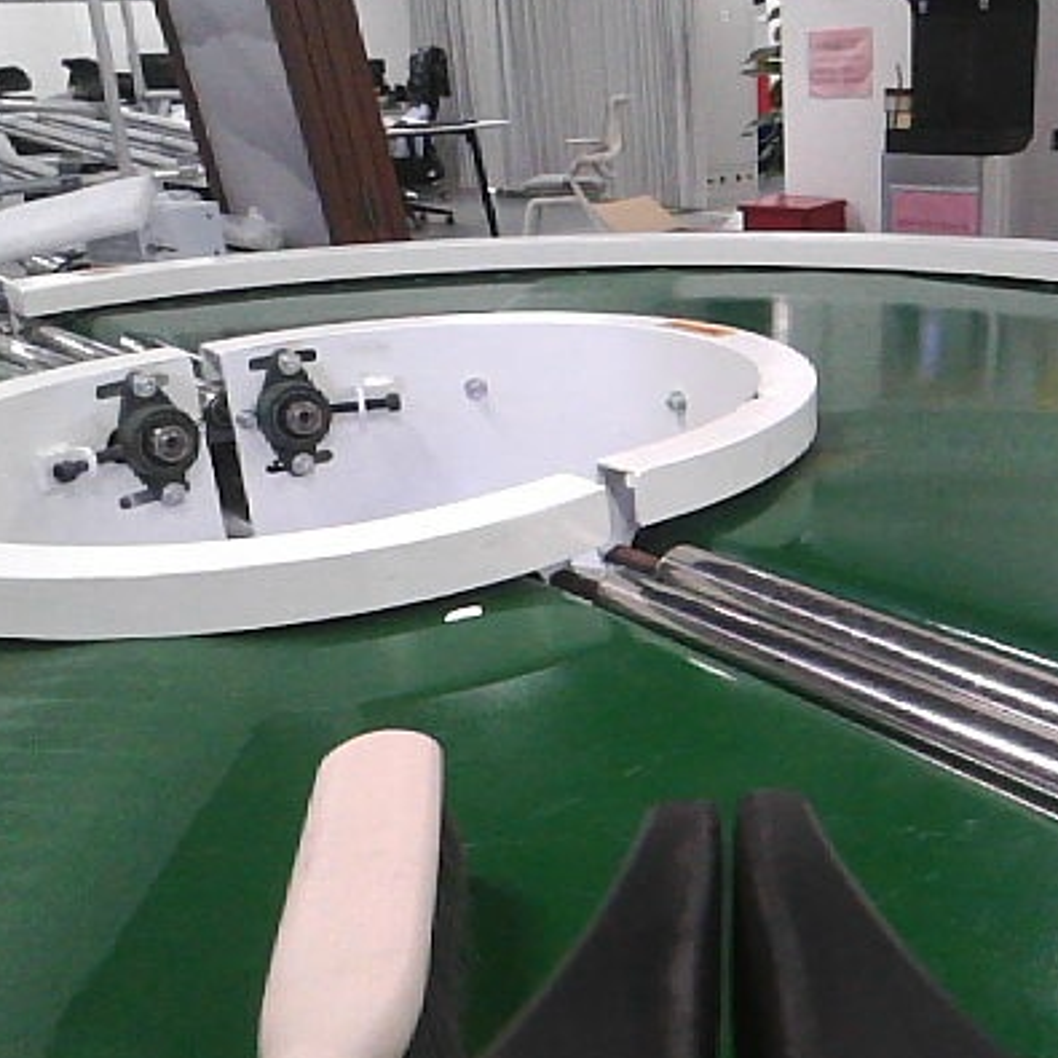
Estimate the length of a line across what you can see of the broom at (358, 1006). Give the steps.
True size ≈ 4.6 cm
Edges: (266, 980), (457, 1035)
Apparent size = √((457 − 266)² + (1035 − 980)²) = 199 px
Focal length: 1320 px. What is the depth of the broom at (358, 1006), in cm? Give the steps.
Distance from the camera = focal length × true size / apparent size = 1320 × 4.6 / 199 = 30.5 cm
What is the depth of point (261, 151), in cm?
213.8
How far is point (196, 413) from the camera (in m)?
1.056
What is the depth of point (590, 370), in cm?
112.1
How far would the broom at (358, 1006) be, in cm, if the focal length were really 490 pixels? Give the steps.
Distance from the camera = focal length × true size / apparent size = 490 × 4.6 / 199 = 11.3 cm
